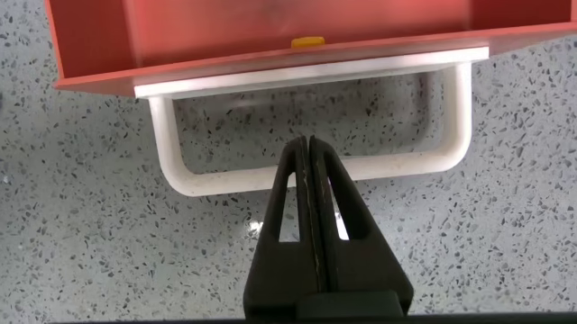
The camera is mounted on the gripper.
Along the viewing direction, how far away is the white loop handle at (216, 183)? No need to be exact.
14 centimetres
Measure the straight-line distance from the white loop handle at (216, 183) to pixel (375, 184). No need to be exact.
9 centimetres
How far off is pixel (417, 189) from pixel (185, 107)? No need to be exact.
14 centimetres
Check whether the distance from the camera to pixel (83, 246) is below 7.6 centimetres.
no
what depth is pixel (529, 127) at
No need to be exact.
17 centimetres
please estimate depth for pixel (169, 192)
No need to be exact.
17 centimetres
